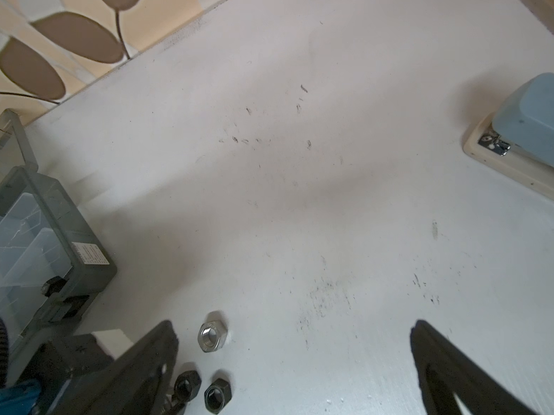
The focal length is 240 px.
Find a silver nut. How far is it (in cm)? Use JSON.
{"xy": [213, 331], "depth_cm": 23.7}
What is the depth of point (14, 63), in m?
0.36
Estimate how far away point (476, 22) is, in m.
0.24
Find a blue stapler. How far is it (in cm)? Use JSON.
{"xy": [550, 138], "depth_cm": 15.0}
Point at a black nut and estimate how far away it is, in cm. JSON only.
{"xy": [187, 383], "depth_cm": 22.6}
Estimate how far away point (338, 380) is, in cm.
19.8
